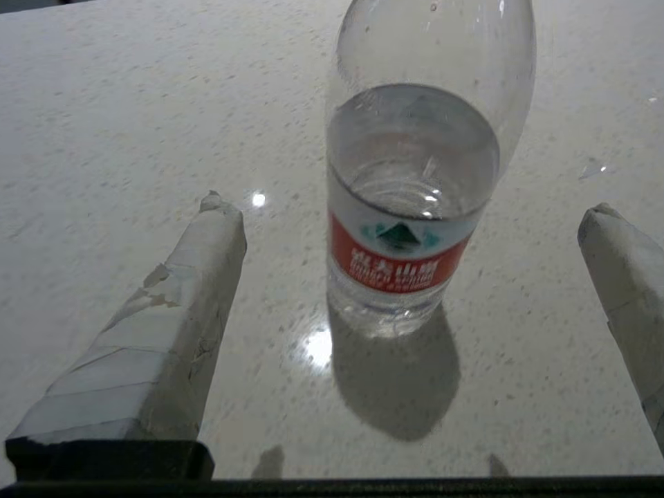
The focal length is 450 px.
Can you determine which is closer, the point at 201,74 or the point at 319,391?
the point at 319,391

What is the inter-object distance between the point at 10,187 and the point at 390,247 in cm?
23.1

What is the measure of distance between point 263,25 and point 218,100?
0.09m

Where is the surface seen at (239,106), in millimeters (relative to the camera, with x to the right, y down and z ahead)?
(-59, -92, 297)

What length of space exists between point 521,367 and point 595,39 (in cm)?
28.1

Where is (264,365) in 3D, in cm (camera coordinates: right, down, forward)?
(-3.1, 5.5, 21.1)

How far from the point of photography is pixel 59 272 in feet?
0.77

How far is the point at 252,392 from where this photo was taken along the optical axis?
206 mm

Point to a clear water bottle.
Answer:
(403, 263)

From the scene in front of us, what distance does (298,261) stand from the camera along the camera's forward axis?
238 mm

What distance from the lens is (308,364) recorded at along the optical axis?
21.1 cm

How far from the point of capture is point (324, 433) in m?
0.20

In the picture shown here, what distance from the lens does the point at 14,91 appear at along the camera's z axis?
0.987ft

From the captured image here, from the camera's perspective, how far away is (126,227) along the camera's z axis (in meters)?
0.25

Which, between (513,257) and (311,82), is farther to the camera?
(311,82)

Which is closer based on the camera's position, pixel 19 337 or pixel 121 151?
pixel 19 337

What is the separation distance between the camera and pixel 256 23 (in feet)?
1.12

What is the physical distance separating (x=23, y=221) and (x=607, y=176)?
0.34 m
